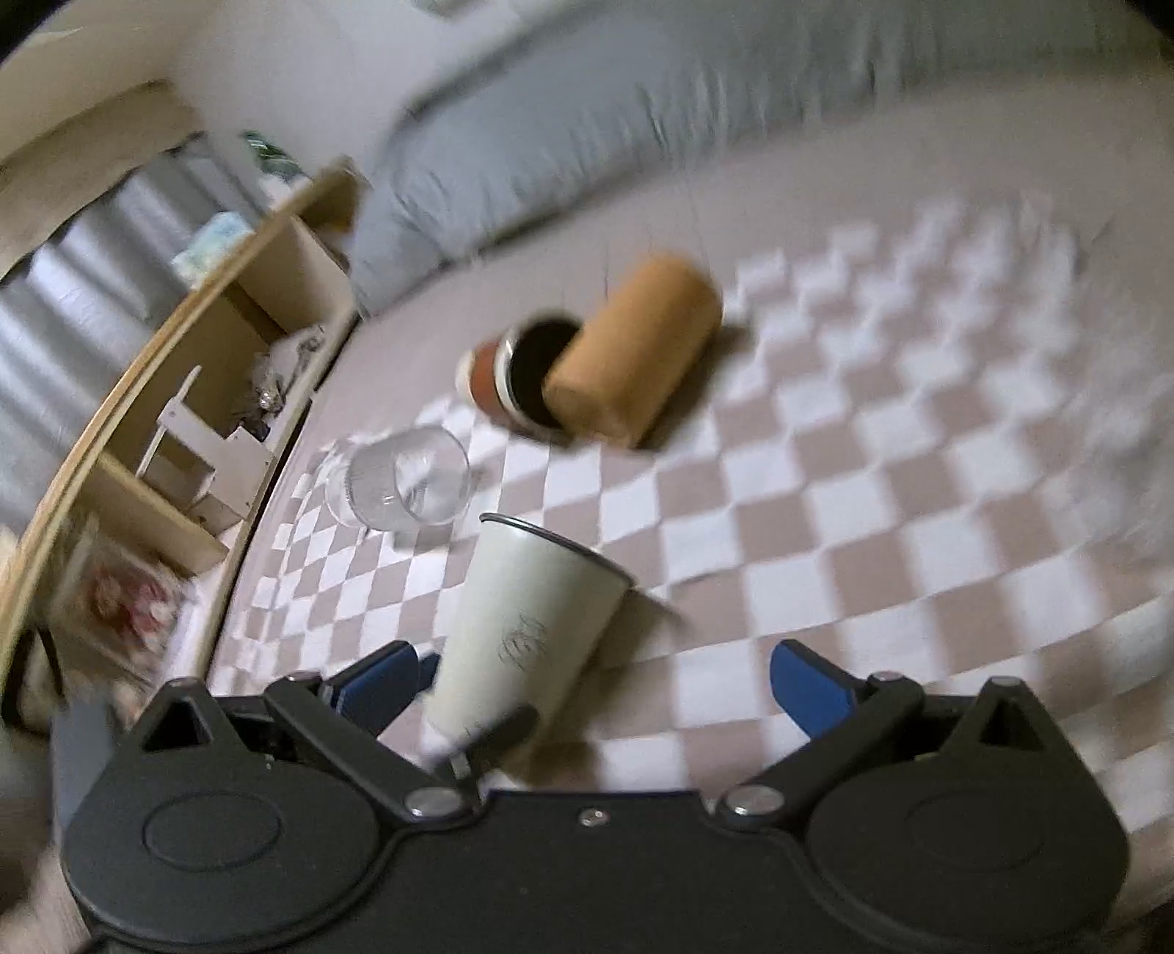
- If you guide a person facing the camera toward the checkered cloth at (853, 485) by clock directions, with 12 straight ahead, is it closer to 3 o'clock or 9 o'clock?
- 9 o'clock
- Suppose a robot drags the checkered cloth at (853, 485) a little to the left. Relative to the image, is that toward the centre or away from the centre?
- toward the centre
